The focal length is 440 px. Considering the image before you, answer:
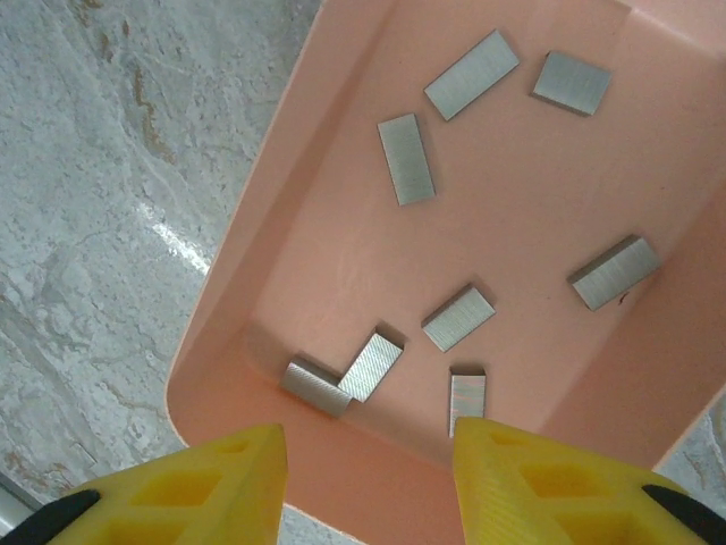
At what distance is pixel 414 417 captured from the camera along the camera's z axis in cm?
16.7

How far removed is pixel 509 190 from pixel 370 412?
0.095 metres

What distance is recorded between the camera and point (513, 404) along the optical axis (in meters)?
0.162

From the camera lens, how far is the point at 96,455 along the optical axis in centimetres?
19.1

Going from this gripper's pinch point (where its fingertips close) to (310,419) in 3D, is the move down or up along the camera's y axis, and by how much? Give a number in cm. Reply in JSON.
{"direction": "down", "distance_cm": 1.8}

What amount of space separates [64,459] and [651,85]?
26.6cm

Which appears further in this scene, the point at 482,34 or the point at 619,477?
the point at 482,34

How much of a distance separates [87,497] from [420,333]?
114 millimetres

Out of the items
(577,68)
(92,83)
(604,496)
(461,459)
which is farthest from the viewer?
(92,83)

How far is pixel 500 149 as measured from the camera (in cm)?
14.2

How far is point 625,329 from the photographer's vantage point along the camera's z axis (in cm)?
14.5

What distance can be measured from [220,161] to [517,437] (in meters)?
0.128

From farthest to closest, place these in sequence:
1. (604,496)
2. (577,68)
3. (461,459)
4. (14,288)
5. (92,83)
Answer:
(14,288), (92,83), (577,68), (461,459), (604,496)

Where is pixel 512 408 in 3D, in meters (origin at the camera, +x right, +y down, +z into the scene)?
(0.054, 0.050, 0.162)

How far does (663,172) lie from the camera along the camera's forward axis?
0.452ft

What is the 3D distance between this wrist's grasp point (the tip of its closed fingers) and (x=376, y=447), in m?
0.078

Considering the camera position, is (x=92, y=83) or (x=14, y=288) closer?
(x=92, y=83)

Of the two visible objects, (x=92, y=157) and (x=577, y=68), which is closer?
(x=577, y=68)

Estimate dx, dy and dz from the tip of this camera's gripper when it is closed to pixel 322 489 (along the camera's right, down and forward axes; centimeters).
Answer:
(-1.4, 3.2, 4.5)

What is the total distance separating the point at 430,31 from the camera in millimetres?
135

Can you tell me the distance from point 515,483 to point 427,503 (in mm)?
103

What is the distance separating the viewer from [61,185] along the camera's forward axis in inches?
6.38

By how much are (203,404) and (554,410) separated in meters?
0.121

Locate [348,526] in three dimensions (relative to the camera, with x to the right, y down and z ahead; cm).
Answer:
(-0.5, 7.7, 13.4)

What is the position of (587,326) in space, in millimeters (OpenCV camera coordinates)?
(77, 18, 152)

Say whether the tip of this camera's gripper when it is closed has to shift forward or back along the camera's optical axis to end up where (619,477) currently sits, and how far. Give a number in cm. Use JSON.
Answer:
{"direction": "back", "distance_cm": 2.8}

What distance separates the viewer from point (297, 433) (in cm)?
15.4
